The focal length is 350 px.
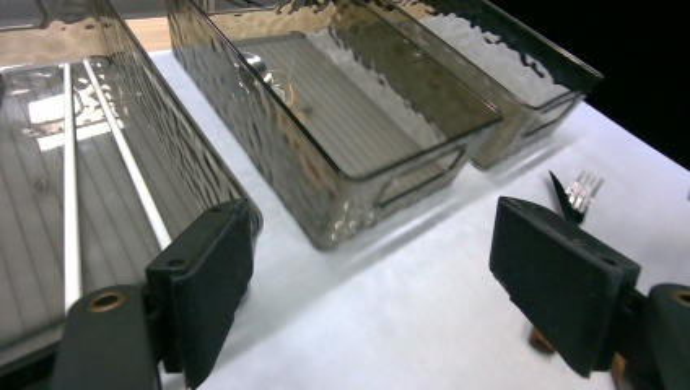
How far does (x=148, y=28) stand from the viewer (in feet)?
1.15

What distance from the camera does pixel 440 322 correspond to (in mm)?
228

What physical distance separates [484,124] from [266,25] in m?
0.27

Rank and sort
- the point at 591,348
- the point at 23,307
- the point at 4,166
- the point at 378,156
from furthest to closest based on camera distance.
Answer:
the point at 378,156
the point at 4,166
the point at 23,307
the point at 591,348

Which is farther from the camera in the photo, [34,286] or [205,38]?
[205,38]

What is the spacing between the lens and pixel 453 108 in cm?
29.0

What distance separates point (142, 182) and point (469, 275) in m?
0.23

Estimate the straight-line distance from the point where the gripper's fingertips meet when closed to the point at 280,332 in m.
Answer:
0.12

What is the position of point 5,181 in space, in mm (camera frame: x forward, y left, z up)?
(213, 206, 9)

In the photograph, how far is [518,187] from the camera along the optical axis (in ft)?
1.10

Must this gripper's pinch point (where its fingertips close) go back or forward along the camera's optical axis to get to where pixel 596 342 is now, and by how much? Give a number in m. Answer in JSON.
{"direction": "back", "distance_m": 0.046}

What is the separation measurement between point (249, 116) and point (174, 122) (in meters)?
0.06

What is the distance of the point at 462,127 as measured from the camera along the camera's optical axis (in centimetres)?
28.8

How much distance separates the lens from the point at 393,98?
1.113ft

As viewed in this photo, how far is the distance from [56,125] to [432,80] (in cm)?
28.6

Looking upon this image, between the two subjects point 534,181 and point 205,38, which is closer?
point 205,38

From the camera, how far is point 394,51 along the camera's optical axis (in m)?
0.32

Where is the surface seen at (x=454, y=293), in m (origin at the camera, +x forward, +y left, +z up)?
(0.244, -0.076, -0.068)

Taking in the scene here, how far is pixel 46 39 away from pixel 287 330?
0.29 meters

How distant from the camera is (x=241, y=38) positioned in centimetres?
37.3

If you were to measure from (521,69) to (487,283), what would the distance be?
288 millimetres

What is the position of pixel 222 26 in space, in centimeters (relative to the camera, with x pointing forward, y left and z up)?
(35.3, 12.3, 17.0)

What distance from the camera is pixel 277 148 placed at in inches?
9.07

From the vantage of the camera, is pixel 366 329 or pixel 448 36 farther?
pixel 448 36

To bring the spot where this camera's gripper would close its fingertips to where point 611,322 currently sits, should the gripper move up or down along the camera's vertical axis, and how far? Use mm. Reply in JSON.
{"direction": "down", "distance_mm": 17}

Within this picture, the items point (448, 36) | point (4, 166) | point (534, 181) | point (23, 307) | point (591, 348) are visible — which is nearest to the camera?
point (591, 348)

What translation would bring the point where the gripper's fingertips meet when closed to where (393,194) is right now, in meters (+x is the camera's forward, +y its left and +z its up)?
(0.133, -0.024, 0.008)
